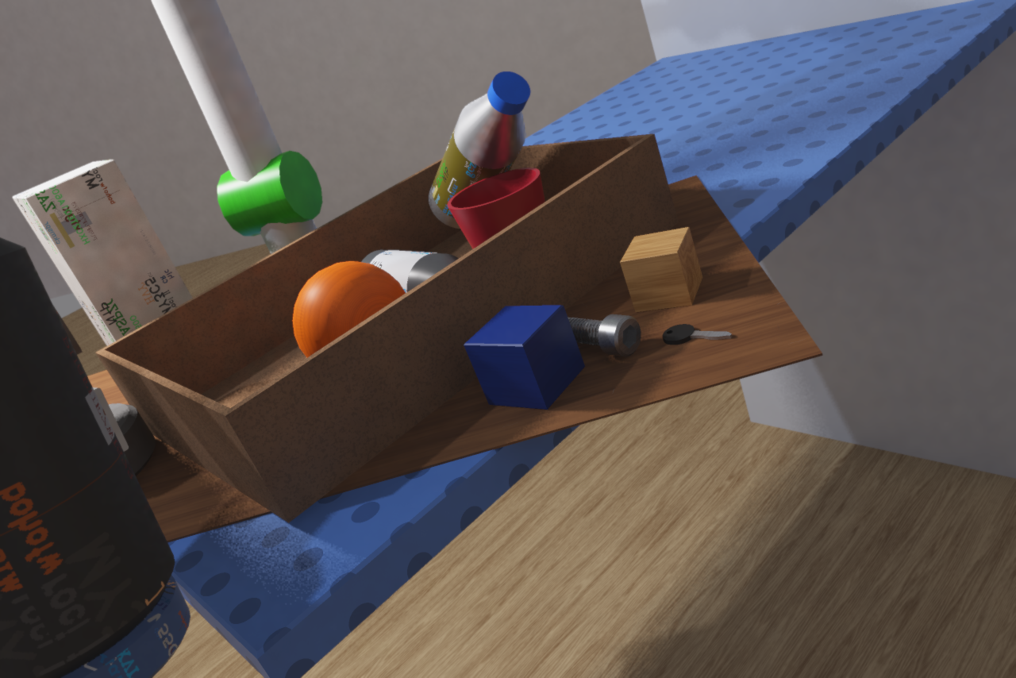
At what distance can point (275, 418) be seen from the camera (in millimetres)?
448

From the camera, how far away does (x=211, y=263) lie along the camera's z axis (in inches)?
173.64

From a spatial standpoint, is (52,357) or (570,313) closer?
(52,357)

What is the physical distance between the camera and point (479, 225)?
2.013ft

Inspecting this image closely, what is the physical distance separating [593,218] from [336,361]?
0.225 metres

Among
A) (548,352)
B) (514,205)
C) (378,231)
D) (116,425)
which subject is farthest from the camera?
(378,231)

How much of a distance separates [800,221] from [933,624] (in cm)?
72.3

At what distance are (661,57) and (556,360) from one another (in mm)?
950

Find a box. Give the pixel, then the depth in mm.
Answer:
(104,248), 668 mm

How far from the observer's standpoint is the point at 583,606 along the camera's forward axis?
1.317 m

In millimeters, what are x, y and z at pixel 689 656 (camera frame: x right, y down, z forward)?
(259, 454, 1163)

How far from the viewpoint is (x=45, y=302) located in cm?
21.4

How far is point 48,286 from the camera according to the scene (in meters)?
5.062

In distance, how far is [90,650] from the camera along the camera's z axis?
0.682ft

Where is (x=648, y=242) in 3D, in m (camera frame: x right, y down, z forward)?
(0.093, -0.063, 0.536)

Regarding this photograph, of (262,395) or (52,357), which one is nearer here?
(52,357)

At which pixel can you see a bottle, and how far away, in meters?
(482,141), 0.635 meters

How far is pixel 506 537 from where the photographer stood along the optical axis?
1535mm

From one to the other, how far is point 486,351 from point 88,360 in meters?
3.620
